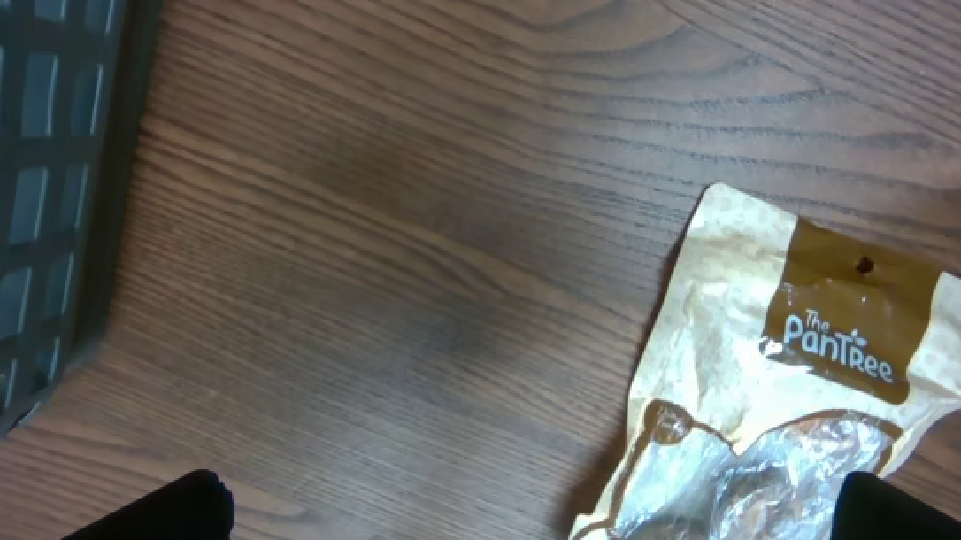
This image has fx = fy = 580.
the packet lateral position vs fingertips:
5.2 inches to the right
